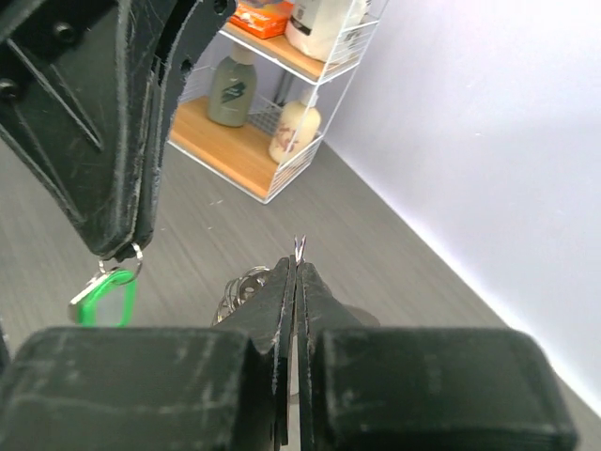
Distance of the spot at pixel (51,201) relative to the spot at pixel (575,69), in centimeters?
81 centimeters
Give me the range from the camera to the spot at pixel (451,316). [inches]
26 inches
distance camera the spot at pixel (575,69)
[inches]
22 inches
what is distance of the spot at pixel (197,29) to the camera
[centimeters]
15 centimeters
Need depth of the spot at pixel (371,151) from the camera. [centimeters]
86 centimeters
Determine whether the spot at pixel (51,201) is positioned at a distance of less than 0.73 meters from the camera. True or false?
true
